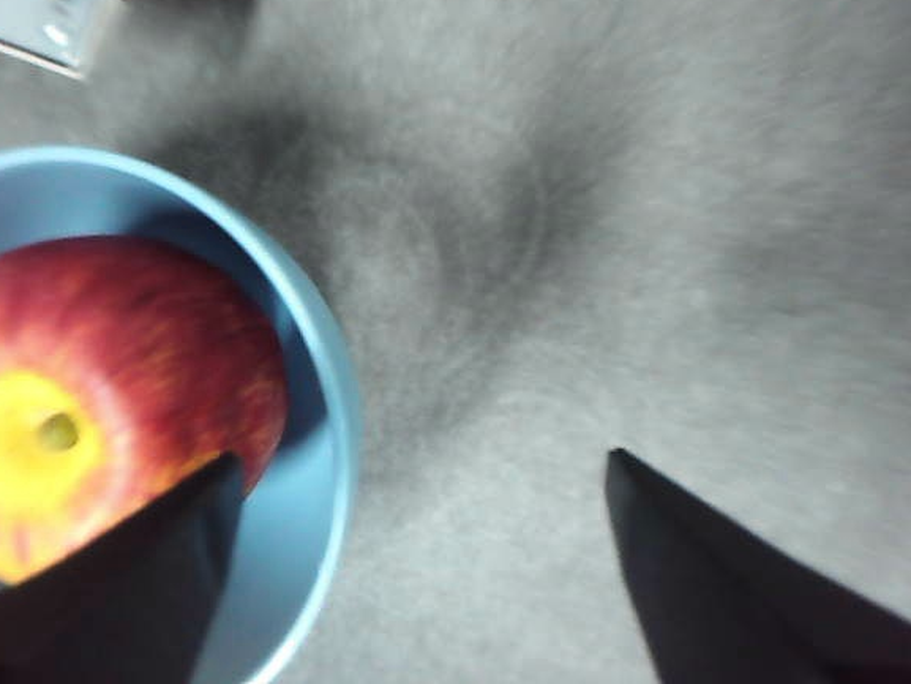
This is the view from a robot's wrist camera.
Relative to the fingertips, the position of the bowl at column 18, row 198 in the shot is higher.
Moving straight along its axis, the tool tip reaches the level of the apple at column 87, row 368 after 0.9 cm.
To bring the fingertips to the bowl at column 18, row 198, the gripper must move 8.8 cm left, 3.7 cm up and 4.8 cm forward.
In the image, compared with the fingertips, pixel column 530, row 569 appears lower.
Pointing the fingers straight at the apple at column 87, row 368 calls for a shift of 6.0 cm left and 1.6 cm up.
